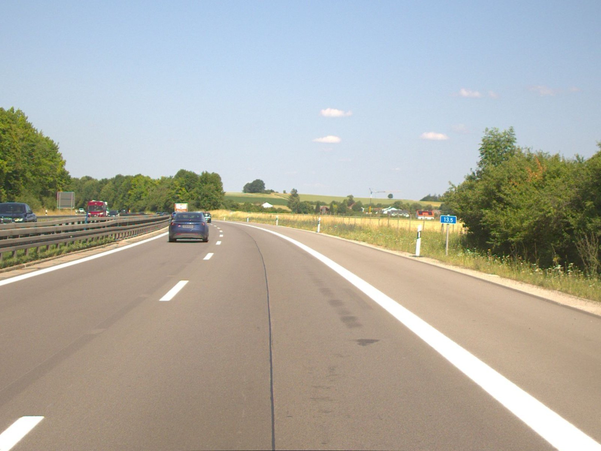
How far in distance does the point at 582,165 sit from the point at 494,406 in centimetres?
2566

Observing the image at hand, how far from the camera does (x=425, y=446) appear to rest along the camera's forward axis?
8.31 m

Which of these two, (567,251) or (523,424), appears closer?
(523,424)

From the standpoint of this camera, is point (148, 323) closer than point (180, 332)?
No

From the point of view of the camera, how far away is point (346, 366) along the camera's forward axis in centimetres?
1248

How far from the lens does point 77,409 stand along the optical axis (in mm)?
9628

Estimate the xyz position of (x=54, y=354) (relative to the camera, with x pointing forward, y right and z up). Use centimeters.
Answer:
(1328, -254, -132)

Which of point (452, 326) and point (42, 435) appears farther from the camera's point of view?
point (452, 326)

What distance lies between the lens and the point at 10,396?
10.4 m

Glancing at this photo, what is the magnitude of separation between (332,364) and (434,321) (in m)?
5.30

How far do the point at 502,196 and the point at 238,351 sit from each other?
2873 cm

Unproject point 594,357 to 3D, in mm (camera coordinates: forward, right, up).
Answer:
(13359, 3036, -1362)

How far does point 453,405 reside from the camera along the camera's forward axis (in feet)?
32.9

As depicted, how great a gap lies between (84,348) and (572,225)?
20713 millimetres

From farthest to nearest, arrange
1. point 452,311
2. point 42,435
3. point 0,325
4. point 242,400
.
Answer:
point 452,311 → point 0,325 → point 242,400 → point 42,435

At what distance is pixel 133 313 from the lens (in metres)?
18.5

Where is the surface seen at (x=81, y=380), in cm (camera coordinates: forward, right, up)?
(1126, -192, -135)

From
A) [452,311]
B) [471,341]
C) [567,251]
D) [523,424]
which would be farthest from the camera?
[567,251]

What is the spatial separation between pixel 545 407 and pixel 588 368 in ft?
8.61

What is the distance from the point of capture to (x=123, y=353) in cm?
1345

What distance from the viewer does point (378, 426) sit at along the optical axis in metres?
9.19

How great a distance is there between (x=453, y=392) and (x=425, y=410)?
3.53ft

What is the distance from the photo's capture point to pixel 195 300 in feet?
70.1
